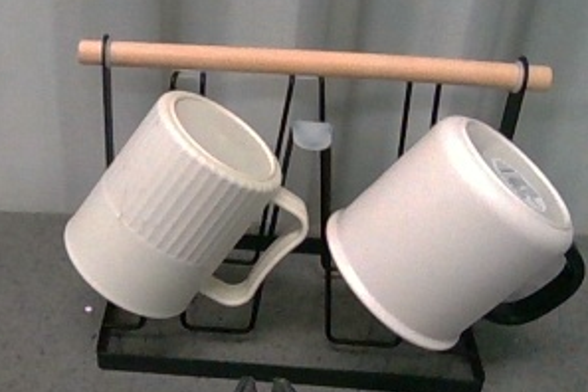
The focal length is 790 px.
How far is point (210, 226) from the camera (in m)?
0.389
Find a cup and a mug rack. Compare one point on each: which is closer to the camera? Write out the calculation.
Cup: at (193, 177), depth ≈ 37.5 cm
Mug rack: at (303, 329), depth ≈ 49.8 cm
Compare the depths: 37.5 < 49.8
Closer: cup
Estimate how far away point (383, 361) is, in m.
0.476
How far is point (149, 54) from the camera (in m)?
0.430
